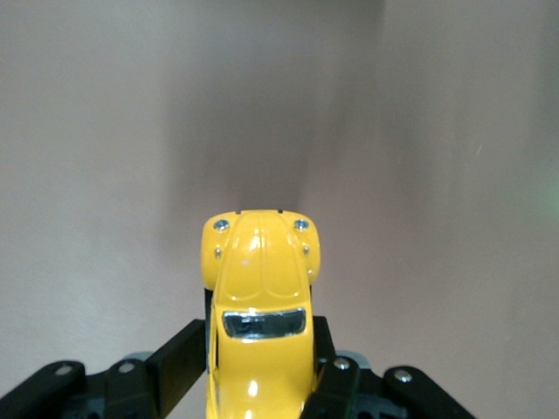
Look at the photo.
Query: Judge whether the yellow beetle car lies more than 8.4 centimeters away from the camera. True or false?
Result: true
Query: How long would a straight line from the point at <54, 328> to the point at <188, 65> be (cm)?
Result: approx. 21.6 centimeters
